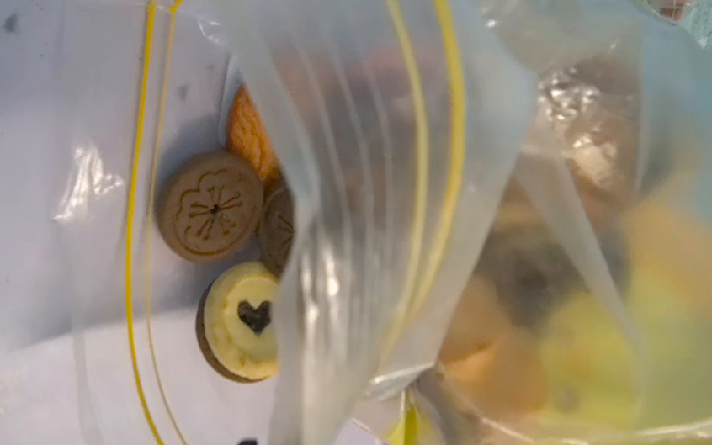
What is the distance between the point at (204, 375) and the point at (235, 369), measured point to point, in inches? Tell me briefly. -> Somewhere around 0.9 inches.
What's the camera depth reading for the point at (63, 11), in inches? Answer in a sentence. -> I'd estimate 4.6 inches.
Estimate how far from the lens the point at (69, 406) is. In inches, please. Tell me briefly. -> Approximately 5.9 inches.
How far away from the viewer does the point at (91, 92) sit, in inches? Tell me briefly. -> Looks like 5.0 inches.
